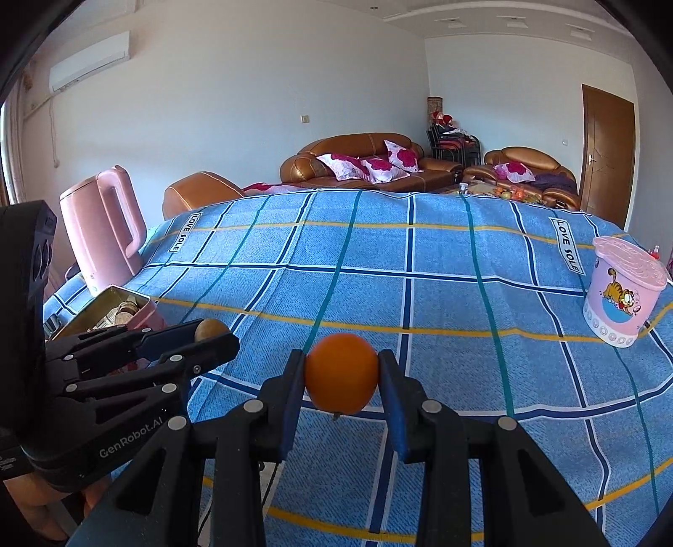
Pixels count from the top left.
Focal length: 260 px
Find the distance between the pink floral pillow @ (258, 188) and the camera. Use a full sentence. The z-distance from the camera to the pink floral pillow @ (258, 188) is 1.448 metres.
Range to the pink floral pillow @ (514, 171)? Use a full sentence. The depth at the pink floral pillow @ (514, 171) is 2.315 metres.
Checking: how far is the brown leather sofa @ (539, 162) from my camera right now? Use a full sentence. The camera is separated from the brown leather sofa @ (539, 162) by 2.294 metres.
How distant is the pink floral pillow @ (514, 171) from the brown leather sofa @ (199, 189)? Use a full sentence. A straight line from the brown leather sofa @ (199, 189) to the pink floral pillow @ (514, 171) would be 3.159 metres long.
